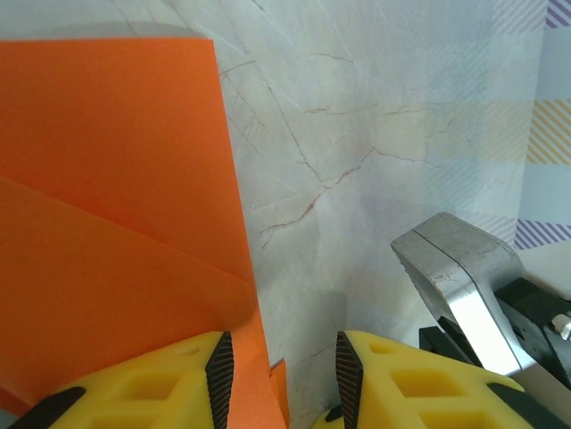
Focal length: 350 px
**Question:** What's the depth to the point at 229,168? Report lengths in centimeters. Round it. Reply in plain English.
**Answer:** Roughly 9 cm from the viewpoint.

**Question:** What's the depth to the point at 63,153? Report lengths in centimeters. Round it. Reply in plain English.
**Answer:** Roughly 6 cm from the viewpoint.

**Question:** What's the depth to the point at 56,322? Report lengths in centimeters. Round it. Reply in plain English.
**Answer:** Roughly 7 cm from the viewpoint.

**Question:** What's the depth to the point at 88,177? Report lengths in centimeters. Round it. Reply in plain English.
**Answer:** Roughly 7 cm from the viewpoint.

